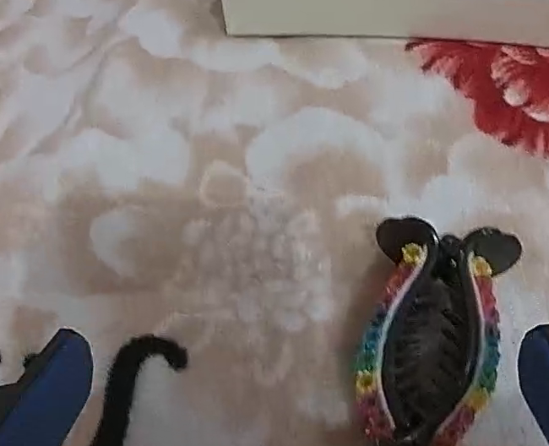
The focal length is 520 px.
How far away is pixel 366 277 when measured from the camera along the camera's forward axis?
6.59 inches

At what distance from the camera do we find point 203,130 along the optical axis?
0.212 meters

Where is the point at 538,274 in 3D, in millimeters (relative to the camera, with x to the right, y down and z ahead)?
(89, 19, 161)

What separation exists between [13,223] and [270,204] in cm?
10.1

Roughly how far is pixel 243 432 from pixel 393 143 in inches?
4.92

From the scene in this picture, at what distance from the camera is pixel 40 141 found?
215 millimetres

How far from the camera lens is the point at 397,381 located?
0.419 ft

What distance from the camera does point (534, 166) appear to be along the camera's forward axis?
0.627 feet

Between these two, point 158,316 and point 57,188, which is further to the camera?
point 57,188

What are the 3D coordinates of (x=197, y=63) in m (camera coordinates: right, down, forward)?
(-0.037, -0.075, 0.239)

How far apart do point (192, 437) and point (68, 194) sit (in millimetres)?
107

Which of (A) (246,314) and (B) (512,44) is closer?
(A) (246,314)

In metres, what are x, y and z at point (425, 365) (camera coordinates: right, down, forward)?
(0.039, 0.037, 0.129)

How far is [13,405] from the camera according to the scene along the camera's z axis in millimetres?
80

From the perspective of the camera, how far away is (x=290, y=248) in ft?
0.579

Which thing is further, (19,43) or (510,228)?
(19,43)

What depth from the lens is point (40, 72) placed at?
250 millimetres

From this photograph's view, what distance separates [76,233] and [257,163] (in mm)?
74

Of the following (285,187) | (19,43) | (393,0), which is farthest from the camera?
(19,43)

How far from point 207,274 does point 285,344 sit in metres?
0.036

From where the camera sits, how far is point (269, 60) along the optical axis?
0.785 feet

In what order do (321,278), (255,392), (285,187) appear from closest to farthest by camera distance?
(255,392) < (321,278) < (285,187)
